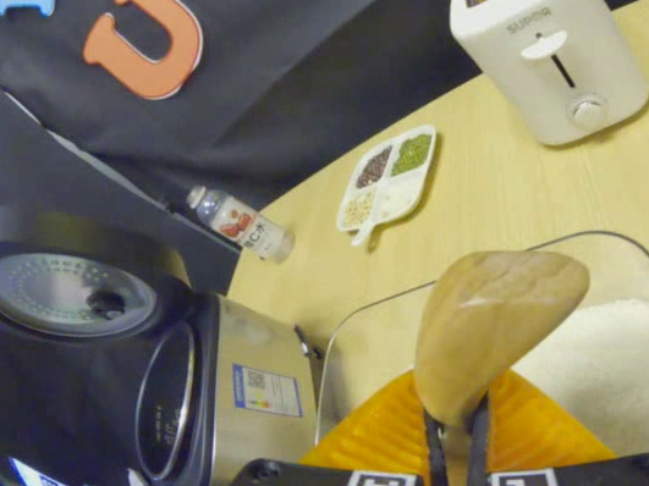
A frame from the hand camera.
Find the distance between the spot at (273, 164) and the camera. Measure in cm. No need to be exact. 87
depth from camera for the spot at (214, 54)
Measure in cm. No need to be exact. 68
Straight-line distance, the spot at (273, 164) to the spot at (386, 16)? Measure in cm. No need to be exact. 44
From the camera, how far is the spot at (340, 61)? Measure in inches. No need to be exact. 25
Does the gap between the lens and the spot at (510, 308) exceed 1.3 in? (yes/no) yes
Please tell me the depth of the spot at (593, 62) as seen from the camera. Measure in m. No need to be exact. 0.22
